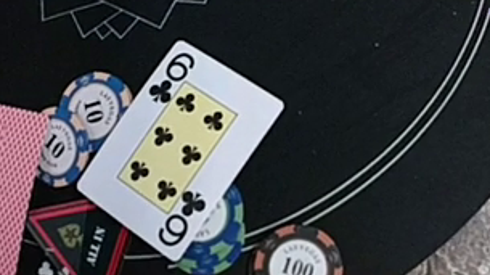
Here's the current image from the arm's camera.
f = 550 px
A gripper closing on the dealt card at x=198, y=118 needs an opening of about 0.09 metres.
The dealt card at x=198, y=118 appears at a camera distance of 0.25 metres.
